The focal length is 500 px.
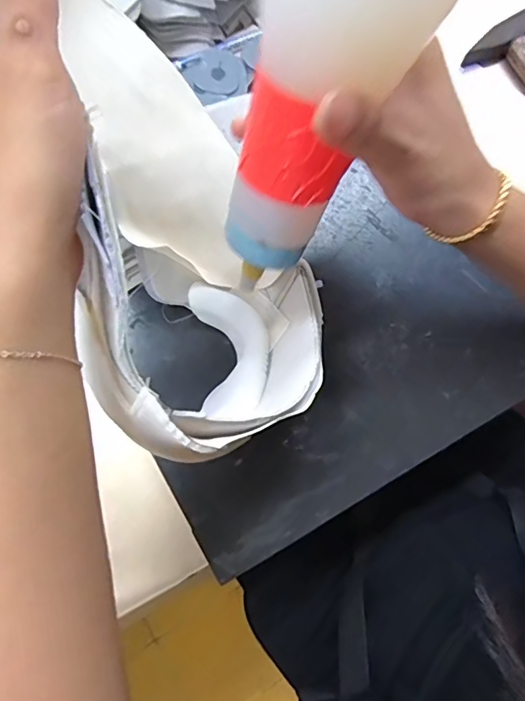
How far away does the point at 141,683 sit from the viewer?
0.951m

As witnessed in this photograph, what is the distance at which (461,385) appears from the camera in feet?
1.149

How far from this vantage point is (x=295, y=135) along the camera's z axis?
0.209 meters

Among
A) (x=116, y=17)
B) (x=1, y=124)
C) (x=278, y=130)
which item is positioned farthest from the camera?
(x=116, y=17)

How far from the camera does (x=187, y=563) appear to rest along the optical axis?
0.354 metres

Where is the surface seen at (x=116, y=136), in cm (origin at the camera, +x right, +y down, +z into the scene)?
(-8.1, -11.9, 28.4)

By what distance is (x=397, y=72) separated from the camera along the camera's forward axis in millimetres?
198

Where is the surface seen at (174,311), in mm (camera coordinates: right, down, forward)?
(-61, -27, 355)

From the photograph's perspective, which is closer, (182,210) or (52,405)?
(52,405)

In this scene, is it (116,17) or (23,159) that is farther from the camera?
(116,17)

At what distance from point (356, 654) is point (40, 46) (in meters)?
0.414

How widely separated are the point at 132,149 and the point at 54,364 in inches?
6.21

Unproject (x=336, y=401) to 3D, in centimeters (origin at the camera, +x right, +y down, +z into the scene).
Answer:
(5.3, 3.6, 35.1)

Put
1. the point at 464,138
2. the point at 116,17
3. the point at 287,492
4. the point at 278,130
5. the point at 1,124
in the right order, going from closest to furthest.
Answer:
the point at 1,124 → the point at 278,130 → the point at 464,138 → the point at 116,17 → the point at 287,492

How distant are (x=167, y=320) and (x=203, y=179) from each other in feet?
0.325

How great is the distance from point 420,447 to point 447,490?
11.6cm

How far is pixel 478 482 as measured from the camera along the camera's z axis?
0.430 m

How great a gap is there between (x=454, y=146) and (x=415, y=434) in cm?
19.4

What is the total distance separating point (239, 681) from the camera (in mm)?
1048

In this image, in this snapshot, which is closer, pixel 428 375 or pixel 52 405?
pixel 52 405

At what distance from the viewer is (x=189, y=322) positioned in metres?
0.354

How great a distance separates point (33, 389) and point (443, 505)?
1.146 feet

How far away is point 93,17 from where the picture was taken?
26.8 centimetres
